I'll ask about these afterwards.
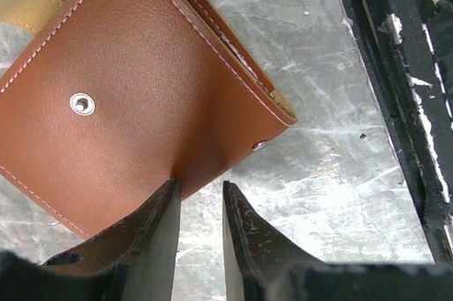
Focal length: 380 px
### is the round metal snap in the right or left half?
left

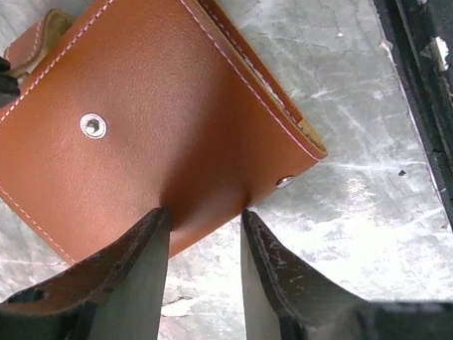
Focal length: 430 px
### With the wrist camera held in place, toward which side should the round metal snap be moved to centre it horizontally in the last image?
right

